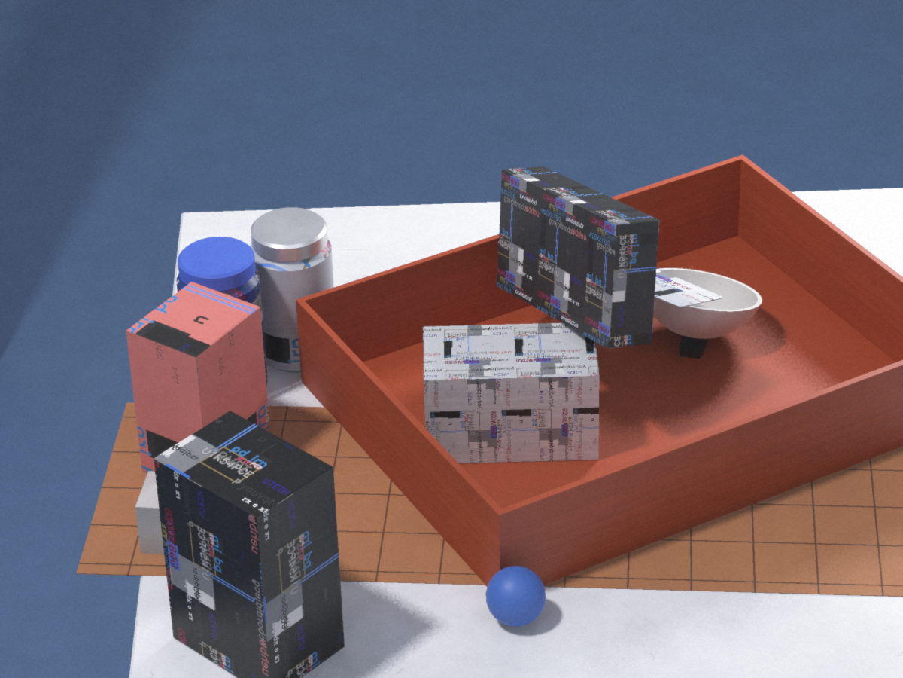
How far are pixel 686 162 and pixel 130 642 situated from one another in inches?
47.63

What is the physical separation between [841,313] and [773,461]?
23.4 centimetres

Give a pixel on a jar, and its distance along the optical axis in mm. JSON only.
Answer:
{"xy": [289, 276], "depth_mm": 1958}

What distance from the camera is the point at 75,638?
2.905 meters

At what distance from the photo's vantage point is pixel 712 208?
2124 mm

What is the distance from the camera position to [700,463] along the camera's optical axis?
181.8cm

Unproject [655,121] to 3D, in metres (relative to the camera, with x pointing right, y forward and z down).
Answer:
(0.293, 3.808, -0.312)

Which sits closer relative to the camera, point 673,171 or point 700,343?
point 700,343

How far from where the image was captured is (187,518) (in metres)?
1.683

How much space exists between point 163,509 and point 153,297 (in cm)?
178.3

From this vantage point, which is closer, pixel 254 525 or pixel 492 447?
pixel 254 525

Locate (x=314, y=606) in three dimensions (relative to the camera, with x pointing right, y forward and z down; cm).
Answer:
(-8.8, 170.9, 17.3)

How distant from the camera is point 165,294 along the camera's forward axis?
136.46 inches

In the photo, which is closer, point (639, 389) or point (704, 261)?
point (639, 389)

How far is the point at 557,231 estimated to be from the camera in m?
1.910

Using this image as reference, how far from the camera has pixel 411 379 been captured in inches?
78.67

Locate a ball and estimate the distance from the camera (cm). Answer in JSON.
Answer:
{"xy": [515, 596], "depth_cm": 174.1}

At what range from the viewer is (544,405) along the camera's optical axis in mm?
1881

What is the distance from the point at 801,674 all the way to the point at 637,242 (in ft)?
1.068
